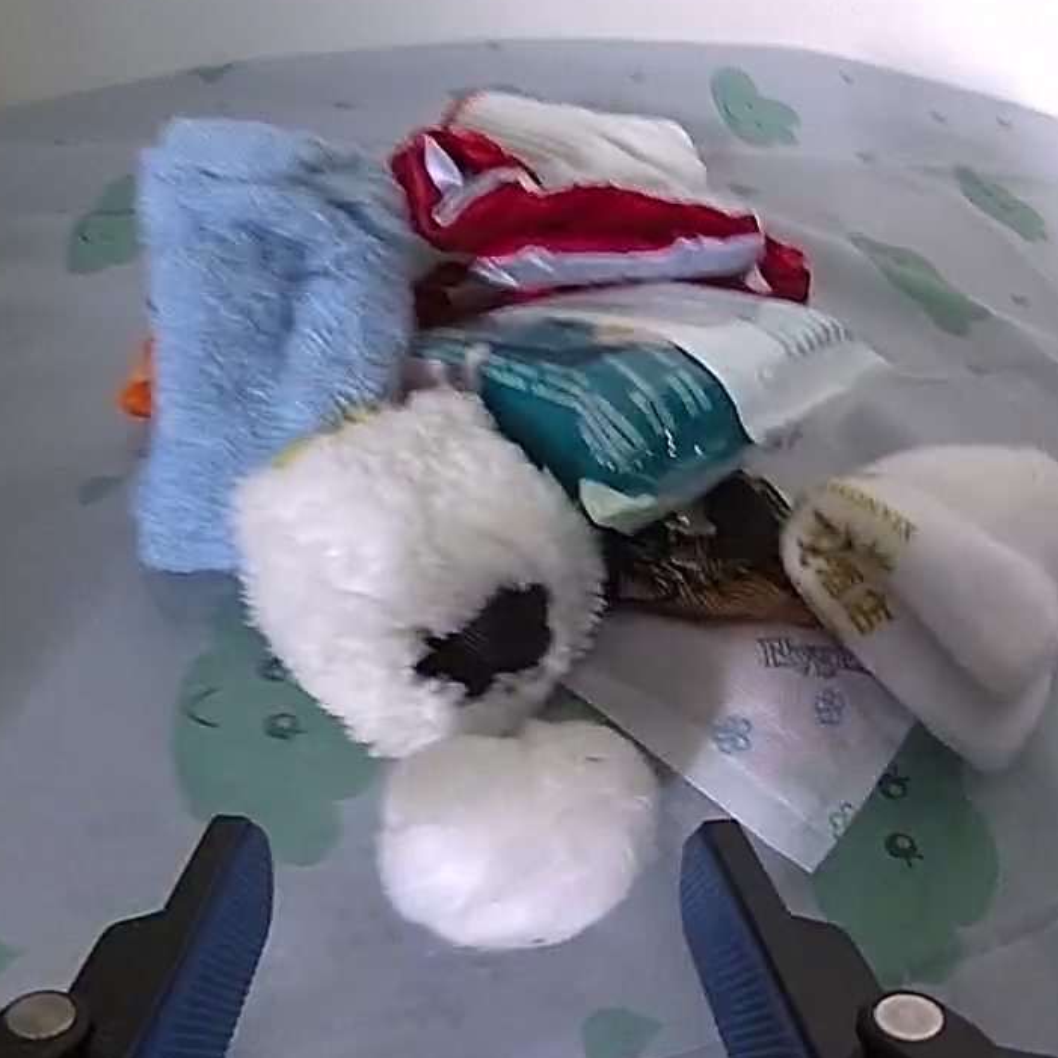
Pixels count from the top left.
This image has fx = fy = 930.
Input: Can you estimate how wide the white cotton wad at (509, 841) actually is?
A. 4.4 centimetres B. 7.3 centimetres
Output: A
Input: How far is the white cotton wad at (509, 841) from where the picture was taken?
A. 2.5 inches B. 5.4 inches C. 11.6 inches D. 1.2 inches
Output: B
